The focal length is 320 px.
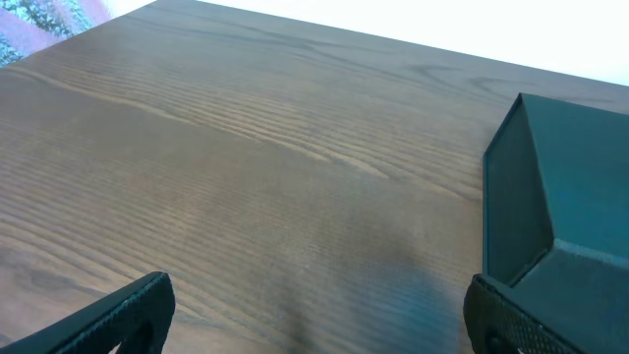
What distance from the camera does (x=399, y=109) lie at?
40.6 cm

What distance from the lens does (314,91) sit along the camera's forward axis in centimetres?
42.1

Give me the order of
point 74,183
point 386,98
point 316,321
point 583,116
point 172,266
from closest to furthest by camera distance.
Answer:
1. point 316,321
2. point 172,266
3. point 583,116
4. point 74,183
5. point 386,98

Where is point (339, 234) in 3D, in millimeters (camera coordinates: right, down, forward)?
(19, 48, 268)

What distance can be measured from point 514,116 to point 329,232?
7.85 inches

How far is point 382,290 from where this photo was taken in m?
0.236

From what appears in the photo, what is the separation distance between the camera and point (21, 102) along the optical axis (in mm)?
364

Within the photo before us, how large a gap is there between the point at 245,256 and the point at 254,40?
39.2cm

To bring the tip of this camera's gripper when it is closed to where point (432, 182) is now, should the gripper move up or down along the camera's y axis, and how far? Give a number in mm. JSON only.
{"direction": "up", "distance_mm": 28}

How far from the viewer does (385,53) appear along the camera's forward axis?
51.7 centimetres

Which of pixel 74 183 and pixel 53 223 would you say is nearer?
pixel 53 223

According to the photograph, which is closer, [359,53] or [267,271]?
[267,271]

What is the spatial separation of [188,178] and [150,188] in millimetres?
33

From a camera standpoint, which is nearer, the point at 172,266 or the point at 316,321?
the point at 316,321

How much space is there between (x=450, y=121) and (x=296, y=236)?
0.831ft

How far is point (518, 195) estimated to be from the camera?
0.764ft

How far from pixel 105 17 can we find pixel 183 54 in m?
0.378

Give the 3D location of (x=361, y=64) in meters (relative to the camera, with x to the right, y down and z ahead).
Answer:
(0.067, -0.171, 0.484)

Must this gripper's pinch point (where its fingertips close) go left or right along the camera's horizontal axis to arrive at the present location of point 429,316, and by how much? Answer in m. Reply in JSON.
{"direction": "right", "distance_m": 0.081}

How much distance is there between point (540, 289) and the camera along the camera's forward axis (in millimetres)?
196

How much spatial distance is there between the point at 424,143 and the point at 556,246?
206 mm

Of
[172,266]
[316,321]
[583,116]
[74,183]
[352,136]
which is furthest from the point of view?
[352,136]

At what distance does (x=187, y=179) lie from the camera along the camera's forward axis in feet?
0.983

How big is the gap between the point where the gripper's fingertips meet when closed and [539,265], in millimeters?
156

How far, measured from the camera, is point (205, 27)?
54.4 cm

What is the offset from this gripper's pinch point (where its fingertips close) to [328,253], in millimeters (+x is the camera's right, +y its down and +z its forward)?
(10, 27, 160)

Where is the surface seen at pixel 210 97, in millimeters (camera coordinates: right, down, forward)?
(-132, -98, 396)
